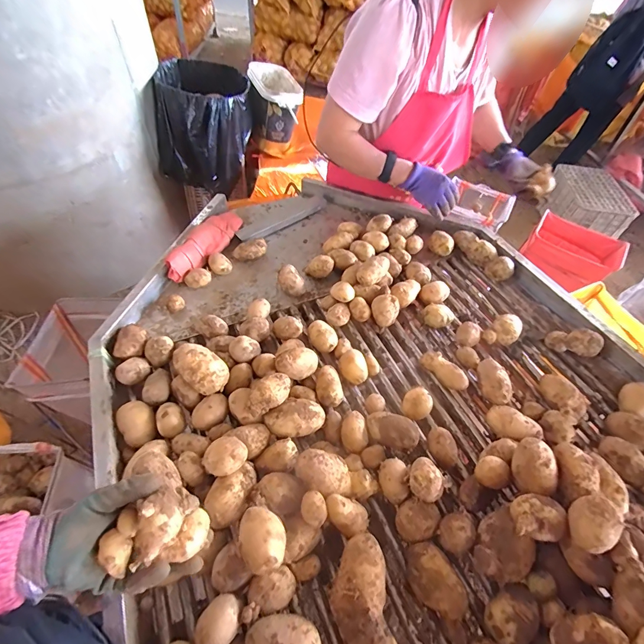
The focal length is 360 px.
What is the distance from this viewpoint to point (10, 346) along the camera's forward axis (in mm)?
1671

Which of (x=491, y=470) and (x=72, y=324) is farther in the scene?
(x=72, y=324)

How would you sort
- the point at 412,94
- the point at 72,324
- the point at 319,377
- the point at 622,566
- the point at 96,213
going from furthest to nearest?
the point at 96,213 → the point at 72,324 → the point at 412,94 → the point at 319,377 → the point at 622,566

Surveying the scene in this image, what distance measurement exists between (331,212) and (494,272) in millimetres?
504

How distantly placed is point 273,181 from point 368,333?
3.924ft

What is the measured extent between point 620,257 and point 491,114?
0.826m

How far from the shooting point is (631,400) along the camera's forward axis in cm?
68.0

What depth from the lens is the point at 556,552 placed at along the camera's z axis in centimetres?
50.3

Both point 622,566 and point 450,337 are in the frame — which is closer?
point 622,566

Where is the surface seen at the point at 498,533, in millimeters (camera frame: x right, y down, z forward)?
(252, 303, 508)

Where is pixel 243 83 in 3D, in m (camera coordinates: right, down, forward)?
(-0.384, -1.163, 1.728)

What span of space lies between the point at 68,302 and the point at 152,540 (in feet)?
3.079

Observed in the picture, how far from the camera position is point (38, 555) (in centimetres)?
33.7

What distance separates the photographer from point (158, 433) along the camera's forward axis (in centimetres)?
61.0

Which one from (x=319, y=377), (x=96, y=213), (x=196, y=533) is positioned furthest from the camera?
(x=96, y=213)

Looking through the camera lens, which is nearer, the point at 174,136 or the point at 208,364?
the point at 208,364

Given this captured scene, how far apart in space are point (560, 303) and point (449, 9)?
0.676 metres

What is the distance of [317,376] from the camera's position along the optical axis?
0.691 m

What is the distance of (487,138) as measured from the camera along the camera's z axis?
3.625ft

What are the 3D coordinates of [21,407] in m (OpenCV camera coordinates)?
(-1.290, 0.367, 1.525)

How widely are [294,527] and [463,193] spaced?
160.6cm

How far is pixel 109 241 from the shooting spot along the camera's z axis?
1.659 metres

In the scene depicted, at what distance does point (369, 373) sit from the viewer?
2.379 ft
